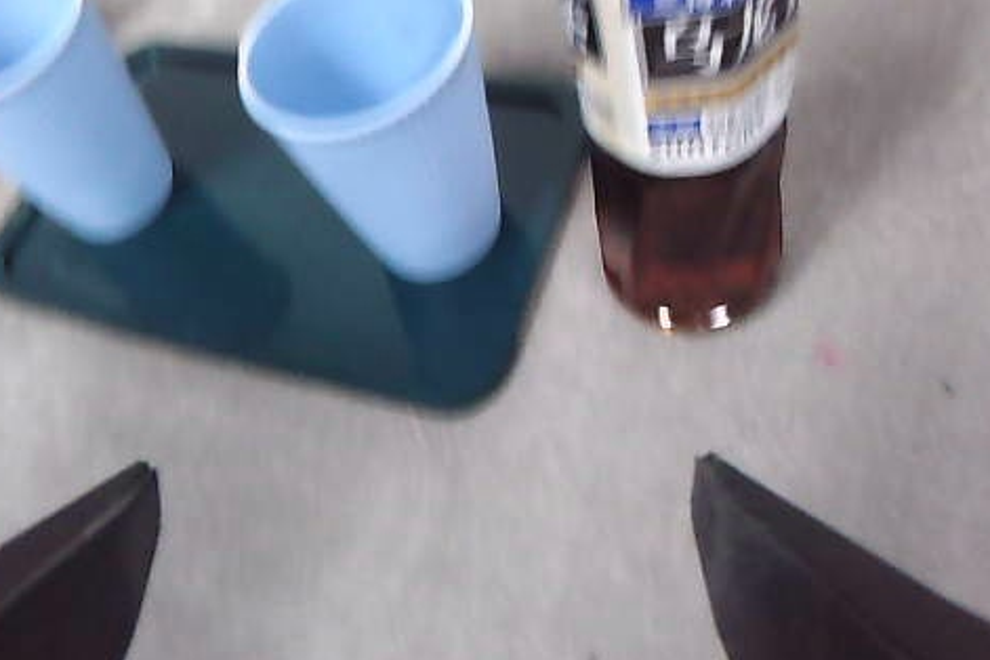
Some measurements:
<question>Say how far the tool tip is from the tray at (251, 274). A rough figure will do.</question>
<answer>30 cm</answer>
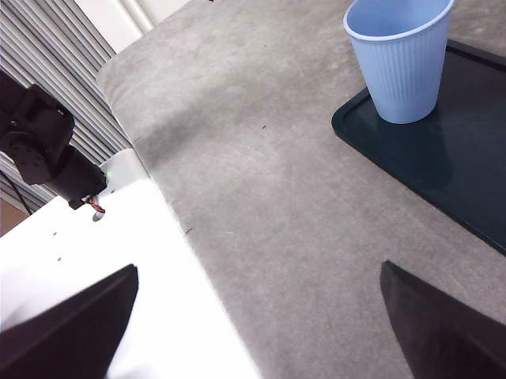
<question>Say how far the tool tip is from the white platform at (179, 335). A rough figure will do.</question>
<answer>23 cm</answer>
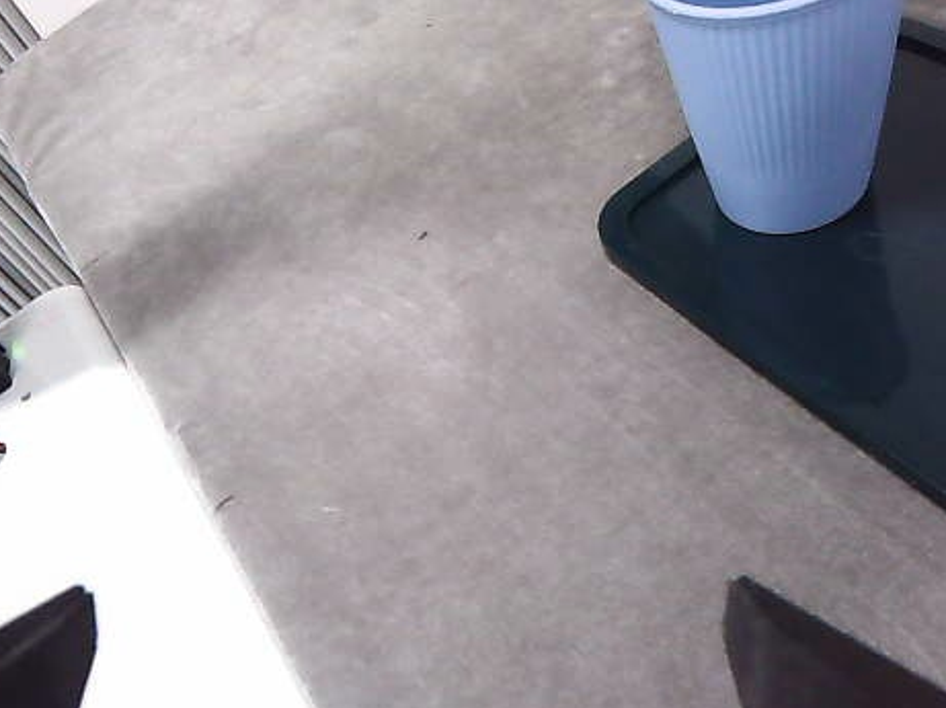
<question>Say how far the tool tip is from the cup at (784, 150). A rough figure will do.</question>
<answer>26 cm</answer>
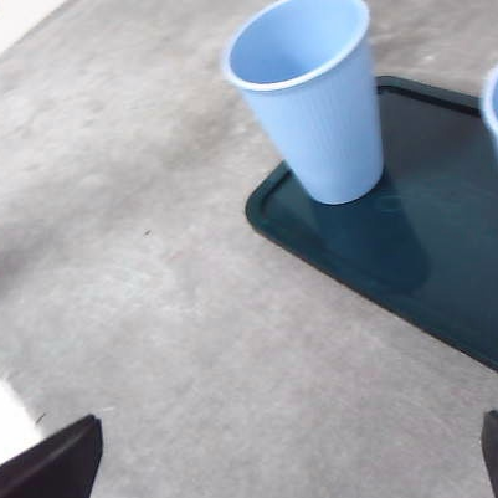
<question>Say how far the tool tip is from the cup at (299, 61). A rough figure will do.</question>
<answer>29 cm</answer>
